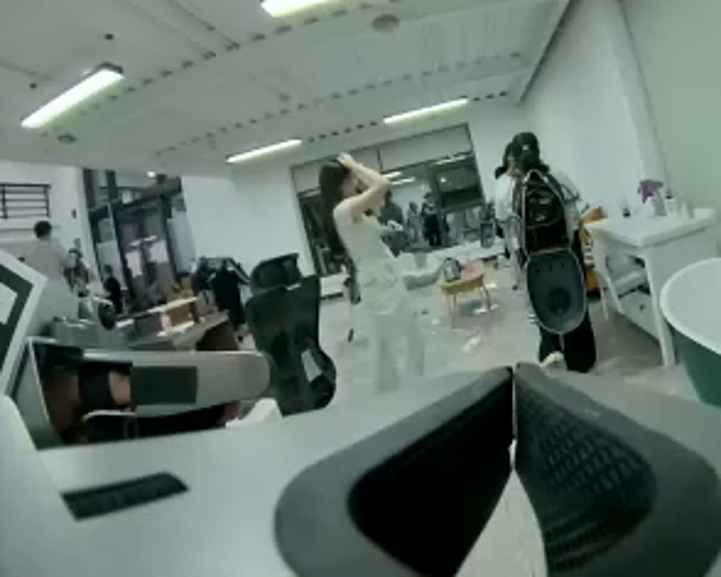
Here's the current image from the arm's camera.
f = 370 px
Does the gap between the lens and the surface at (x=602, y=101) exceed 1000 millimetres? yes
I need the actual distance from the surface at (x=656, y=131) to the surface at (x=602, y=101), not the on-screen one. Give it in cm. 61.4 centimetres
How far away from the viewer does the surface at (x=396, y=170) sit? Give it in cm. 452.2 centimetres
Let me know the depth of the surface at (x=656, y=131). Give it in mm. 1806 millimetres
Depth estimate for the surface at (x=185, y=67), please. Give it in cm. 305.4 centimetres
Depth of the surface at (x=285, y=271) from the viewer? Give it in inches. 79.2 inches
